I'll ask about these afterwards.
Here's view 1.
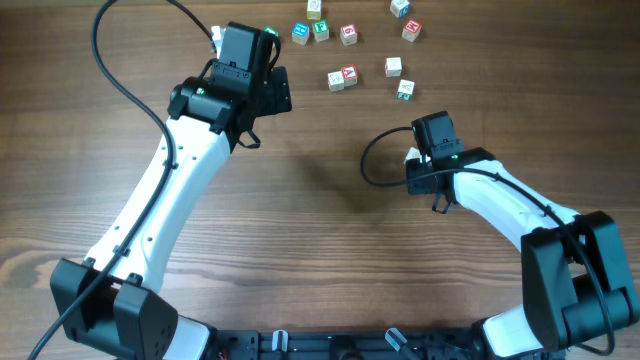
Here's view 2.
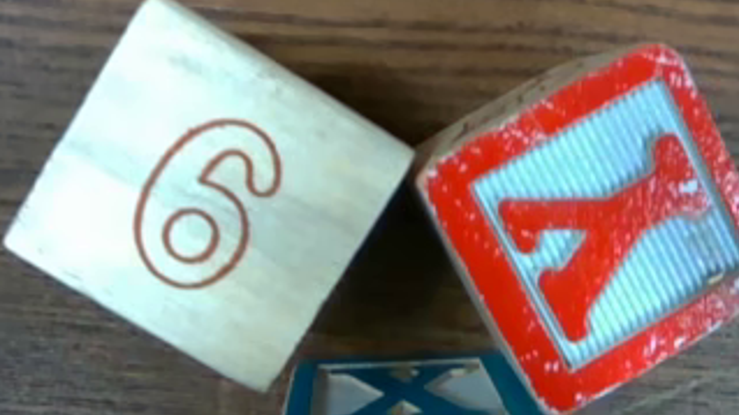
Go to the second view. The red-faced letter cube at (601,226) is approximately 3.0 cm in width.
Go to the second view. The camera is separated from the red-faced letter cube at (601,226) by 7.8 cm.
